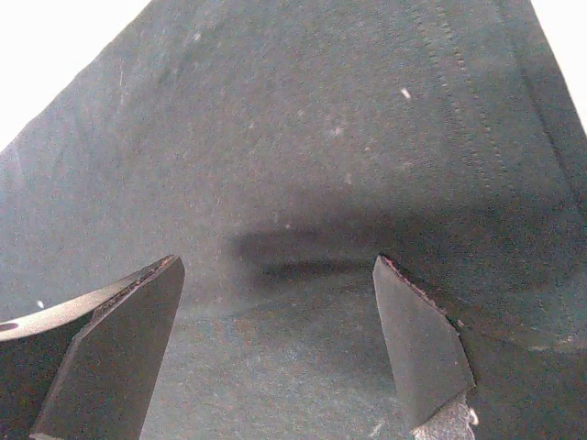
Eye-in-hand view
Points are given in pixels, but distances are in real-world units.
how far is it the spot at <449, 341> to the spot at <526, 173>
The direct distance between the spot at <449, 341> and the spot at <526, 173> works out to 2.7 inches.
How much distance separates the camera from the spot at <470, 240>?
Measured from the camera, the spot at <470, 240> is 5.1 inches away.
Tell me if the spot at <121, 236> is nearer to the camera than 20 inches. Write 1 for yes and 0 for no.
1
Hey, which is nearer the camera, the spot at <526, 173> or the spot at <260, 418>?
Between the spot at <526, 173> and the spot at <260, 418>, the one closer to the camera is the spot at <526, 173>.
Of the two, the spot at <259, 312> and the spot at <263, 65>, which one is farther back?
When the spot at <259, 312> and the spot at <263, 65> are compared by camera distance, the farther is the spot at <259, 312>.
What depth would a depth sensor at the camera report for the spot at <449, 341>?
From the lens, the spot at <449, 341> is about 3.1 inches away.
What is the distance between the spot at <260, 418> and the spot at <263, 65>, measured point to point?
A string stretched from the spot at <260, 418> to the spot at <263, 65> would measure 7.5 inches.
How far are the spot at <121, 236> and the spot at <470, 240> from each other?
The spot at <121, 236> and the spot at <470, 240> are 7.3 inches apart.
